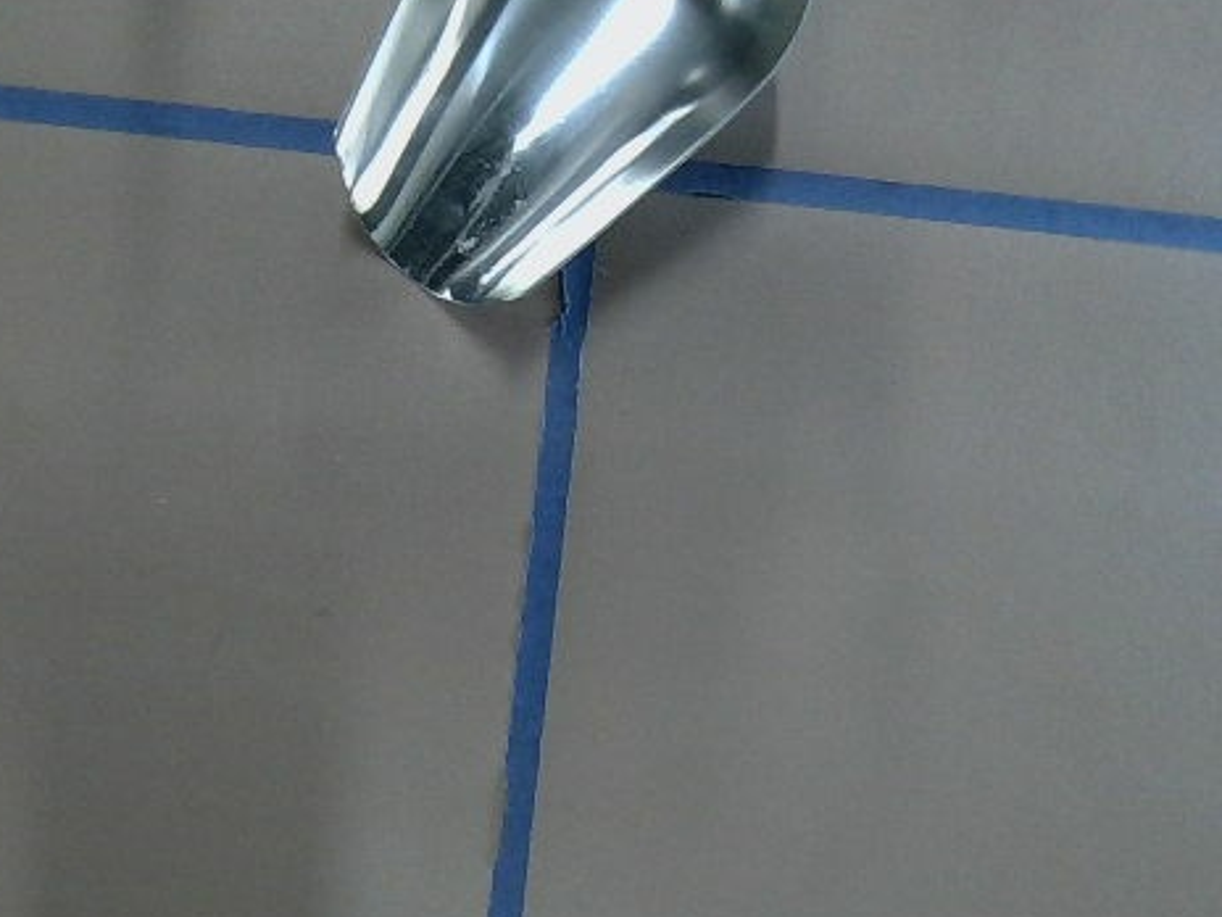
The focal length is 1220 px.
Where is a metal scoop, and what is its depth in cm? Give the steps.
Position in the image: (557, 59)
Opposite edges: (346, 111), (736, 111)
Apparent size = 736 − 346 = 390 px
Physical size ≈ 10.8 cm
Depth = focal length × physical size / apparent size = 1220 × 10.8 / 390 = 33.8 cm
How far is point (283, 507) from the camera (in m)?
0.359
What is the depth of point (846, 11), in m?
0.357
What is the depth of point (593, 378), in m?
0.359
